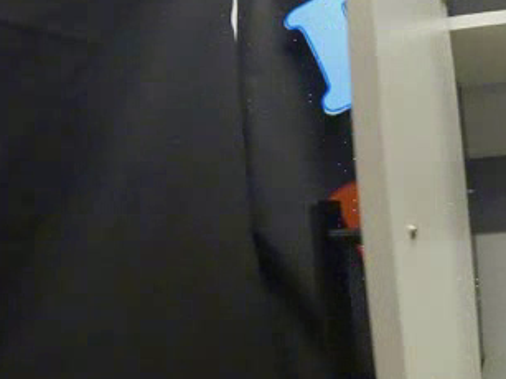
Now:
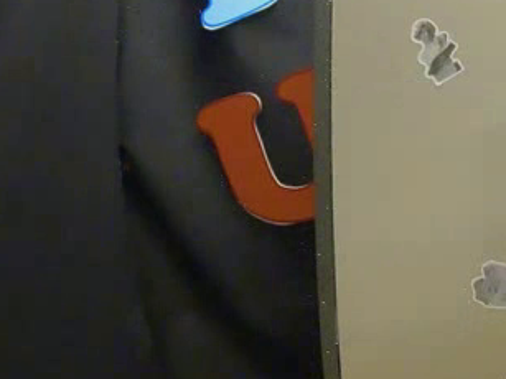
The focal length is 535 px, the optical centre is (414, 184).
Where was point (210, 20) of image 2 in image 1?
[330, 105]
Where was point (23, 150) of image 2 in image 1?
[155, 240]
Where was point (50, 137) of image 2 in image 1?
[182, 226]
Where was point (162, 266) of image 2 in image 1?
[305, 345]
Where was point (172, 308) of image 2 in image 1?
out of view
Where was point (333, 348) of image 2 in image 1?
out of view
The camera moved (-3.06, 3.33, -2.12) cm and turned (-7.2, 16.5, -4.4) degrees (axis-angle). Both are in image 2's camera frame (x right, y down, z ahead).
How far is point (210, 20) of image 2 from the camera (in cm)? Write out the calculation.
Match in image 1: (330, 105)
Lens distortion: too large to triangulate
Depth ≈ 103.1 cm
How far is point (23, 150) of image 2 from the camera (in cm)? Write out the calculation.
Match in image 1: (155, 240)
Lens distortion: too large to triangulate
Depth ≈ 74.0 cm
